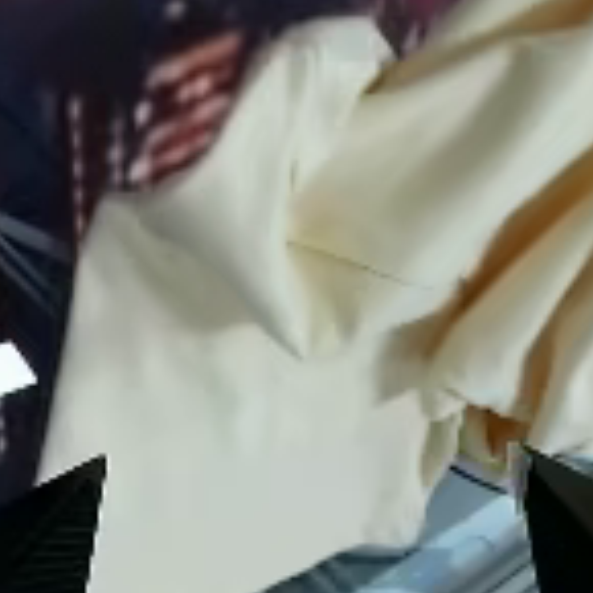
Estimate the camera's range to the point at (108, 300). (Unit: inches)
Roughly 8.7 inches
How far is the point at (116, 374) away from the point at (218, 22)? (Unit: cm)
Roughly 8.7 centimeters
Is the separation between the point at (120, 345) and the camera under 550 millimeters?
Yes
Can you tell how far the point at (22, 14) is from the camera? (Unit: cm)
Roughly 17.3 centimeters
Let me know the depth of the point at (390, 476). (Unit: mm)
Roughly 362 millimeters
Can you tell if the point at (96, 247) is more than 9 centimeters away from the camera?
Yes
